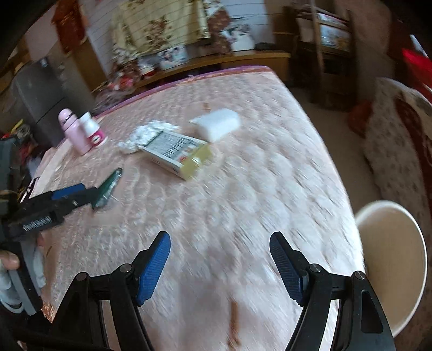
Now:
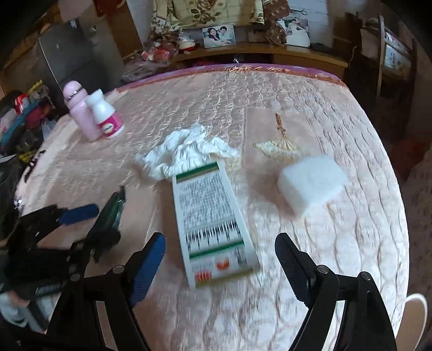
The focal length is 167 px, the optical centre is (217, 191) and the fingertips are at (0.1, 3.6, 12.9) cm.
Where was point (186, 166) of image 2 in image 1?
[149, 137]
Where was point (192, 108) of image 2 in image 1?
[152, 115]
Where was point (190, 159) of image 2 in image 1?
[150, 133]
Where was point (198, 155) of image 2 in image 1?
[154, 130]
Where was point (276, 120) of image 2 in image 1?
[204, 106]
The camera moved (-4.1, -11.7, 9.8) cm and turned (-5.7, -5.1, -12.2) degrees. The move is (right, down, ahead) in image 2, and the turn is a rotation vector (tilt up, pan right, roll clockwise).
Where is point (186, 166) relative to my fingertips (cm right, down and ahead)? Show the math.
Same point in image 1: (149, 137)
Lens distortion: too large to triangulate
Estimated depth ≈ 15.7 cm
Right of the camera = (x - centre x) * depth / focal length = (186 - 217) * 15.7 / 167 = -2.9 cm
Down from the camera = (y - centre y) * depth / focal length = (166 - 191) * 15.7 / 167 = -2.4 cm
Offset = (right, down, depth) - fingertips = (-2.9, -2.4, 15.7) - (0.1, 3.6, 12.9) = (-3.0, -6.0, 2.8) cm
Is that point where the fingertips would close? no
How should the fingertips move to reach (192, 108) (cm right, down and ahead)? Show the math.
Same point in image 1: (152, 115)
Lens distortion: too large to triangulate
Estimated depth ≈ 27.5 cm
Right of the camera ≈ -4.6 cm
Down from the camera ≈ -15.1 cm
Offset = (right, down, depth) - fingertips = (-4.6, -15.1, 27.5) - (0.1, 3.6, 12.9) = (-4.7, -18.7, 14.6) cm
Is that point where the fingertips would close? no
